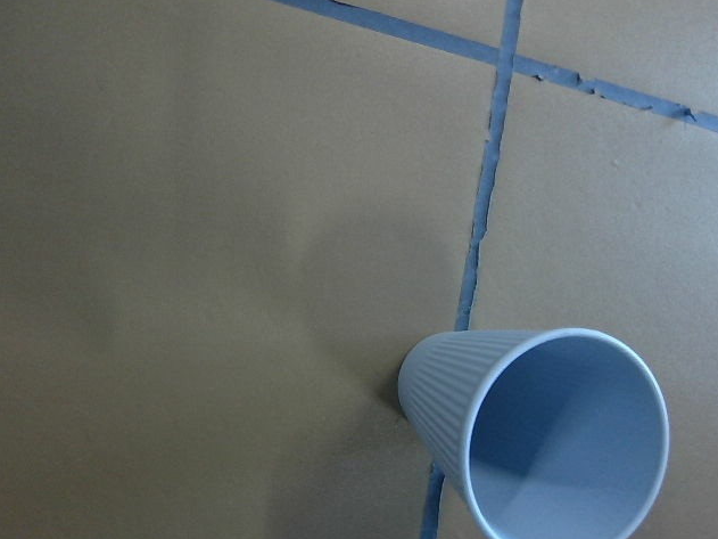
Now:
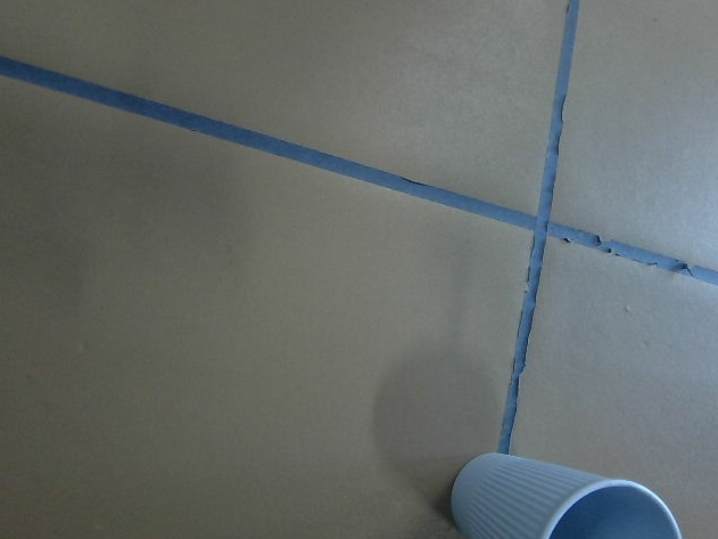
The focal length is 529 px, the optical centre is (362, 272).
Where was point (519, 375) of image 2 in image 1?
[479, 242]
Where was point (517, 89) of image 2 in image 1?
out of view
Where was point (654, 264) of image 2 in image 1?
[649, 109]
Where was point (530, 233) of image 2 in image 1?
[492, 68]
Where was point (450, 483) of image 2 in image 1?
[396, 368]
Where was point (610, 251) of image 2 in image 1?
[593, 92]
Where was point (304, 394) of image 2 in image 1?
[209, 264]
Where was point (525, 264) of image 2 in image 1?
[485, 107]
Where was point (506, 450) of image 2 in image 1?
[464, 329]
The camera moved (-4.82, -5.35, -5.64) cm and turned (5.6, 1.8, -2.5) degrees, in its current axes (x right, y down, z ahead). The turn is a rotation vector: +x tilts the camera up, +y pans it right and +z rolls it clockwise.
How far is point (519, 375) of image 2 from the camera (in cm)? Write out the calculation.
In image 1: (479, 242)
Lens distortion: small
Without the rotation = (479, 242) rotated by (-5.6, -1.8, 2.5) degrees = (462, 299)
Disparity in y = 299 − 375 = -76 px
Pixels from centre = 299 − 272 = 27 px
Depth = (focal length × move down − pixels from centre × move ahead) ÷ disparity = (529 × (-5.35) − 27 × (-5.64)) ÷ (-76) = (-2830.15 − (-152.28)) ÷ (-76) = -2677.87 ÷ (-76) = 35.2 cm
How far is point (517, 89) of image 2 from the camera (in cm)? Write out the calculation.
In image 1: out of view, so can't triangulate
Depth ≈ 36.6 cm
